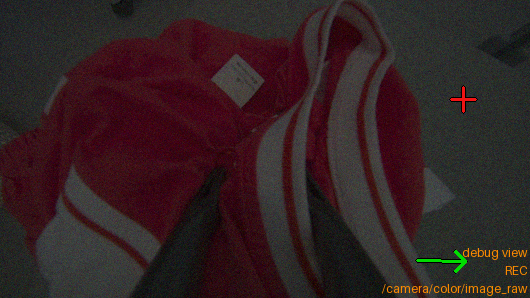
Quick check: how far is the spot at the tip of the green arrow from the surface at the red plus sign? roughly 0.159 metres
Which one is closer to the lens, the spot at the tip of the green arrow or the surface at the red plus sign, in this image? the spot at the tip of the green arrow
